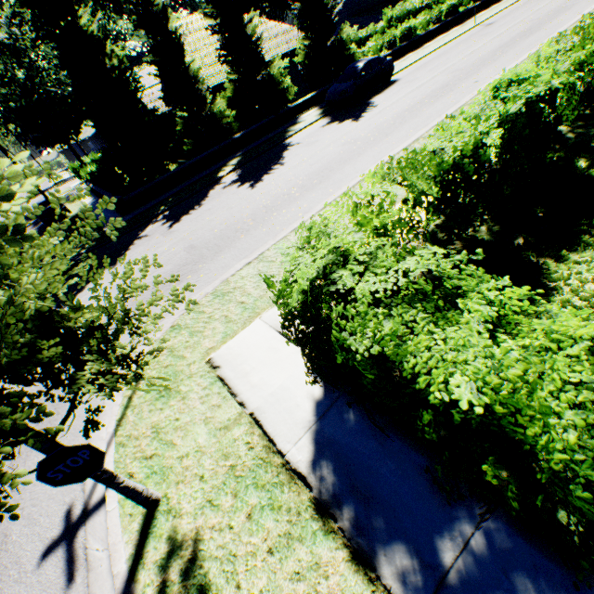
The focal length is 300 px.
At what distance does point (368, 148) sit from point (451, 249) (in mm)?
7545

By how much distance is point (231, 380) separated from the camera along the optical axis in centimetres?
472

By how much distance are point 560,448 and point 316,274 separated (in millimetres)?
2435

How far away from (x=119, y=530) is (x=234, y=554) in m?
1.62

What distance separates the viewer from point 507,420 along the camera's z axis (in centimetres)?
174

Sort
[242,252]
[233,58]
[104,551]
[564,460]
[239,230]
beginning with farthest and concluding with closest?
[233,58]
[239,230]
[242,252]
[104,551]
[564,460]

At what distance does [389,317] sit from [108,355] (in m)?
2.53

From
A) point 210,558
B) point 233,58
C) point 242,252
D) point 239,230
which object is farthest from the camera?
point 233,58

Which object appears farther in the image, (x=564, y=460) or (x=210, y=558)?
(x=210, y=558)

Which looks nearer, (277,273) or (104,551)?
(104,551)

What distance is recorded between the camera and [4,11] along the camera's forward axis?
622 inches

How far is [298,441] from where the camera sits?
3621mm

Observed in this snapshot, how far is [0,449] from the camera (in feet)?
5.10

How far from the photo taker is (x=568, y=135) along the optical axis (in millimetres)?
6812

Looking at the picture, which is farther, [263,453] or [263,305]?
[263,305]

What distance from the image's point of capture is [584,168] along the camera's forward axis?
18.6ft

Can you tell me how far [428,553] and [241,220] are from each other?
30.3 feet

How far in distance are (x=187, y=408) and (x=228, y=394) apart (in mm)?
710

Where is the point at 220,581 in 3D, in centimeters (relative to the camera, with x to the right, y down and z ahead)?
(-74, 274, 286)

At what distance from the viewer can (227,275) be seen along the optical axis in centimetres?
726

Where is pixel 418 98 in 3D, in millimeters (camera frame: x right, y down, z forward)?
(5490, -8981, 13461)

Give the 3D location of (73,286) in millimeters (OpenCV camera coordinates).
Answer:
(-8056, -385, 10719)

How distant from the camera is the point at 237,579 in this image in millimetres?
2830
